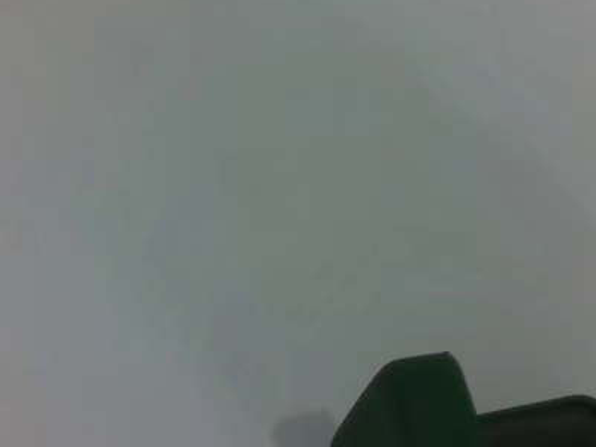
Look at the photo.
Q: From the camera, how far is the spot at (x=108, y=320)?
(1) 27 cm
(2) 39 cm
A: (1)
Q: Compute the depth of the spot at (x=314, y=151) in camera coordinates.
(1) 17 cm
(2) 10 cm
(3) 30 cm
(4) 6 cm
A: (3)
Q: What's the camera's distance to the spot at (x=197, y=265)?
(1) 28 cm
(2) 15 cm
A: (1)
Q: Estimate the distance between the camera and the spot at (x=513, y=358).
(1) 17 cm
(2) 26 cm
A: (2)
